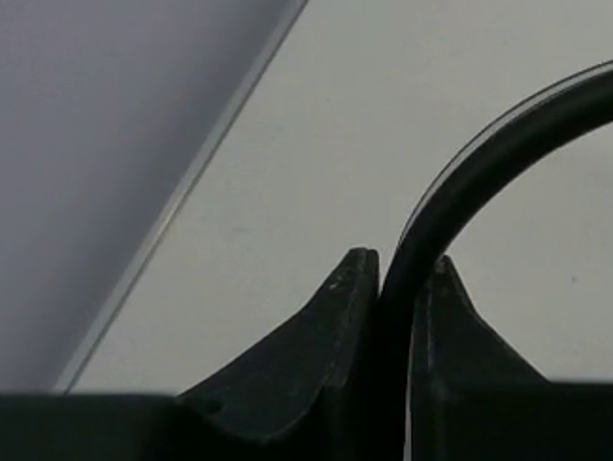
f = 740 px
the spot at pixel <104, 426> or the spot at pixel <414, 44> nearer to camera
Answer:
spot at pixel <104, 426>
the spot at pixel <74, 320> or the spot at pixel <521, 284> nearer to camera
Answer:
spot at pixel <521, 284>
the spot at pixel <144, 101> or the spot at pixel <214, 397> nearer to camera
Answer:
spot at pixel <214, 397>
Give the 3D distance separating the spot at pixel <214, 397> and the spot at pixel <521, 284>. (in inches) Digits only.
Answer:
16.1
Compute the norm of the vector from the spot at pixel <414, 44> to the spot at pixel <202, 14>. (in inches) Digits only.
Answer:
6.4
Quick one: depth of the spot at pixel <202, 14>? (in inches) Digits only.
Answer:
22.5
